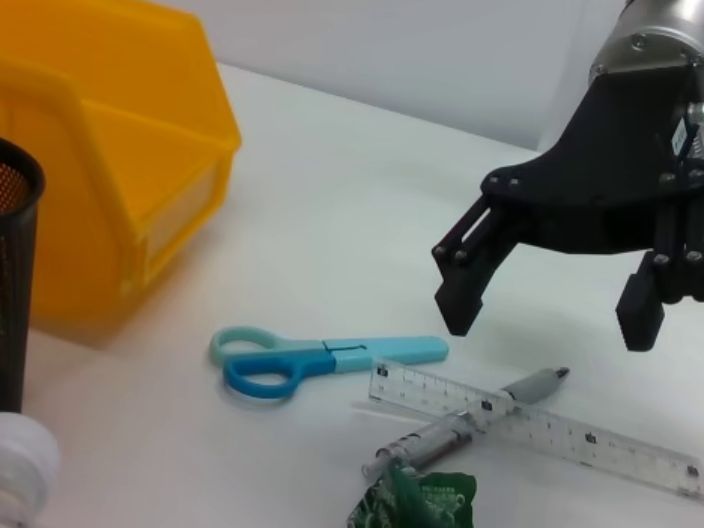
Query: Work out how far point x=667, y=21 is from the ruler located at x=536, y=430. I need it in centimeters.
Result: Roughly 19.5 cm.
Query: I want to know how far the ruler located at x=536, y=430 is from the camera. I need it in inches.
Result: Its depth is about 16.6 in.
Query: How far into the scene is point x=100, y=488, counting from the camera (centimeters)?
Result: Its depth is about 33.7 cm.
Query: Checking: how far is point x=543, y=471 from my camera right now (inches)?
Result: 15.9 in from the camera.
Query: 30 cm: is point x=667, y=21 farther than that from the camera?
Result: yes
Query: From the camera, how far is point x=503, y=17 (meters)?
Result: Its depth is about 0.778 m.
